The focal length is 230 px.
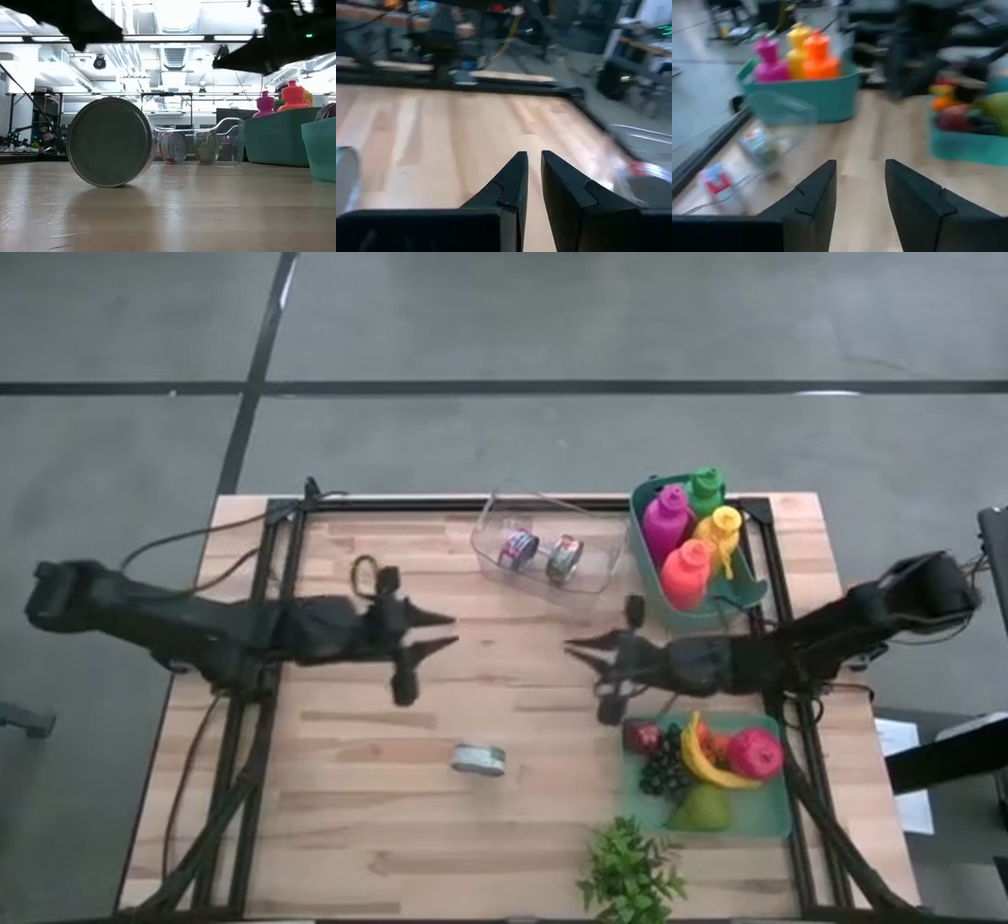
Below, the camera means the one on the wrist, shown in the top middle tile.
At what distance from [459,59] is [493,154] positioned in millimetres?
289

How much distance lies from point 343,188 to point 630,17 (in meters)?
4.680

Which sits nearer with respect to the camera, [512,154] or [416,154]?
[416,154]

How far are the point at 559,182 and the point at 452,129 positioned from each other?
1.279 ft

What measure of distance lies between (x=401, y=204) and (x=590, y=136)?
0.406 metres

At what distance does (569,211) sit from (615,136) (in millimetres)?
511

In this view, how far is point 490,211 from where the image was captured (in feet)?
0.117

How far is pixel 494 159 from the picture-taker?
390 mm

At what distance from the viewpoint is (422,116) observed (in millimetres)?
471

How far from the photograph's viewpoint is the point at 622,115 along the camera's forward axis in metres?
3.035

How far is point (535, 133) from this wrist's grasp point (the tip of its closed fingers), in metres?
0.382

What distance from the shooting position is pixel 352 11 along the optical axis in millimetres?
1317

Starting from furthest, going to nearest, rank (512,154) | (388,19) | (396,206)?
(388,19), (512,154), (396,206)

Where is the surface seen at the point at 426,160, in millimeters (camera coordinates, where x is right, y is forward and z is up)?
(-119, 361, -54)

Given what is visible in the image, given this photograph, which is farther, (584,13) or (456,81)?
(584,13)

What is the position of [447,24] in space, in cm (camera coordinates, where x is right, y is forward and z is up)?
(-12.5, 51.4, 22.6)

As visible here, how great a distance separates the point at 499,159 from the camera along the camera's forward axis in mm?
392

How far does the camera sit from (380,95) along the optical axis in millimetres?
517

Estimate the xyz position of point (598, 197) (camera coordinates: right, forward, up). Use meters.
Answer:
(0.026, 0.061, -0.020)

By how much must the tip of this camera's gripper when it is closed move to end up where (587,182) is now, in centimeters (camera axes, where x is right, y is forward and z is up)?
(0.9, -3.7, 0.0)

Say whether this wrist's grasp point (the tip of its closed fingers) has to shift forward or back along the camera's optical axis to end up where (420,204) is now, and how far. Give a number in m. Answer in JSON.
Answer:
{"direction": "forward", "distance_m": 0.183}

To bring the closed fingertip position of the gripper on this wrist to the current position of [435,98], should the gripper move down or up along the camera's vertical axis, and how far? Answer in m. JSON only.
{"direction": "up", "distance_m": 0.083}

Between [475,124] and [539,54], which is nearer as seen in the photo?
[475,124]

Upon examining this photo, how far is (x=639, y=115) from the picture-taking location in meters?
3.109

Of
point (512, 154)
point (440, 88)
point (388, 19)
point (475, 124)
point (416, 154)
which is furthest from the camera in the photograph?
point (388, 19)

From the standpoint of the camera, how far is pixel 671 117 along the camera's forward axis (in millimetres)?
3256

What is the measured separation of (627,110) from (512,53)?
2.310m
